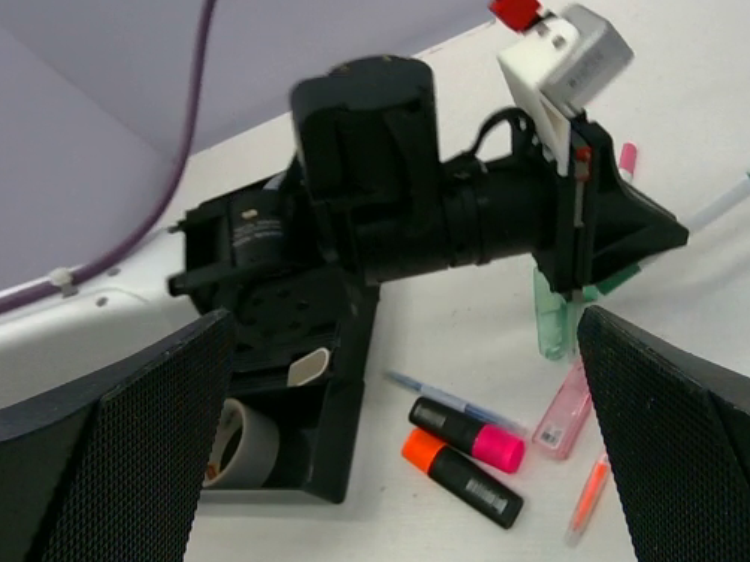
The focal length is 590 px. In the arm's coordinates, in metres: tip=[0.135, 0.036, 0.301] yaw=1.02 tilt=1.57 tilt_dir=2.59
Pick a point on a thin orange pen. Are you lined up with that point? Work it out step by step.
Thin orange pen: pixel (587, 498)
Where the gripper would land if lowered vertically: (693, 540)
Error right in the image ≈ -0.056 m
Error up in the image ≈ 0.031 m
Image right, in the arm's axes = (cos(yaw), sin(yaw)) = (cos(1.02), sin(1.02)) = (0.523, 0.852)
Image up, in the arm's axes = (-sin(yaw), cos(yaw)) = (-0.852, 0.523)
Move = error right · image right + error up · image up = -0.056 · (0.523, 0.852) + 0.031 · (-0.852, 0.523) = (-0.056, -0.031) m
Goal = tip + move = (0.135, 0.036) + (-0.056, -0.031) = (0.079, 0.005) m
Length of the move = √((-0.056)² + (-0.031)²) = 0.064 m
Lined up (within 0.02 m)? 0.064 ≥ 0.02, so no
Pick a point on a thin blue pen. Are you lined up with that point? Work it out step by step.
Thin blue pen: pixel (431, 393)
Where the gripper would land if lowered vertically: (693, 540)
Error right in the image ≈ -0.172 m
Error up in the image ≈ 0.134 m
Image right, in the arm's axes = (cos(yaw), sin(yaw)) = (cos(1.02), sin(1.02)) = (0.523, 0.852)
Image up, in the arm's axes = (-sin(yaw), cos(yaw)) = (-0.852, 0.523)
Move = error right · image right + error up · image up = -0.172 · (0.523, 0.852) + 0.134 · (-0.852, 0.523) = (-0.204, -0.076) m
Goal = tip + move = (0.135, 0.036) + (-0.204, -0.076) = (-0.069, -0.040) m
Length of the move = √((-0.204)² + (-0.076)²) = 0.218 m
Lined up (within 0.02 m)? 0.218 ≥ 0.02, so no
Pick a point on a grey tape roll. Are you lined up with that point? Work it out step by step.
Grey tape roll: pixel (244, 444)
Where the gripper would land if lowered vertically: (693, 540)
Error right in the image ≈ -0.343 m
Error up in the image ≈ 0.112 m
Image right, in the arm's axes = (cos(yaw), sin(yaw)) = (cos(1.02), sin(1.02)) = (0.523, 0.852)
Image up, in the arm's axes = (-sin(yaw), cos(yaw)) = (-0.852, 0.523)
Move = error right · image right + error up · image up = -0.343 · (0.523, 0.852) + 0.112 · (-0.852, 0.523) = (-0.275, -0.234) m
Goal = tip + move = (0.135, 0.036) + (-0.275, -0.234) = (-0.140, -0.198) m
Length of the move = √((-0.275)² + (-0.234)²) = 0.361 m
Lined up (within 0.02 m)? 0.361 ≥ 0.02, so no
